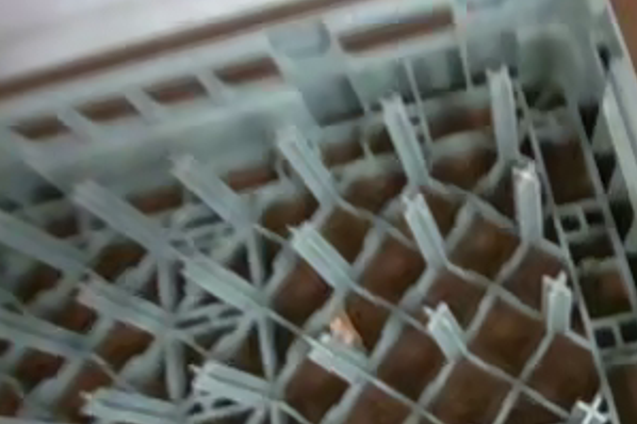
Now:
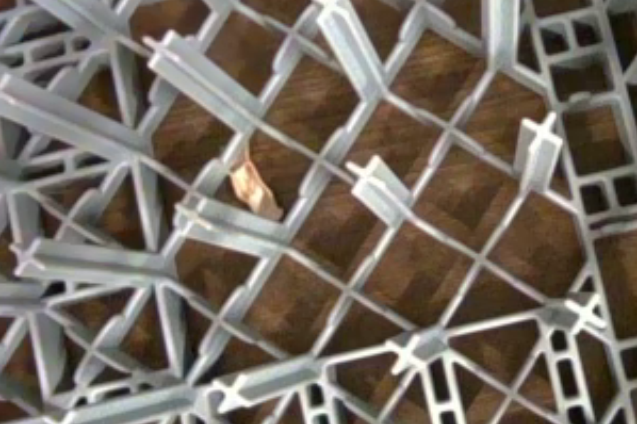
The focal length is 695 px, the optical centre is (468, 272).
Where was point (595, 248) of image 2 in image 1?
[607, 376]
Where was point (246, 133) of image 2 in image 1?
[343, 292]
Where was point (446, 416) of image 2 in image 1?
out of view
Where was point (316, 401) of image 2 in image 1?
out of view
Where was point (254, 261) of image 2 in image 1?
[346, 386]
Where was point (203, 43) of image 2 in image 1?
[318, 228]
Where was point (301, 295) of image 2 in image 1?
[380, 416]
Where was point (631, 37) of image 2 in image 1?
[625, 218]
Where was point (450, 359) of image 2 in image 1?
out of view
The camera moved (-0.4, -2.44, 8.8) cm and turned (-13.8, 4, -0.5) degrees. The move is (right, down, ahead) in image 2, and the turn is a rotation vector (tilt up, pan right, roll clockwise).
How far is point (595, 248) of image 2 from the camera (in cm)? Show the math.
Match in image 1: (607, 376)
Lens distortion: small
With the camera's turn undone = (607, 376) rotated by (13.8, -4, 0.5) degrees = (556, 208)
Parallax in y = 208 − 248 = -40 px
Pixels from centre = 208 − 272 = -64 px
Depth = (focal length × move down − pixels from centre × move ahead) ÷ parallax = (695 × (-2.44) − (-64) × 8.8) ÷ (-40) = (-1695.8 − (-563.2)) ÷ (-40) = -1132.6 ÷ (-40) = 28.3 cm
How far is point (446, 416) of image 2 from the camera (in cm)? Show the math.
Match in image 1: out of view, so can't triangulate
Estimated depth ≈ 28.0 cm
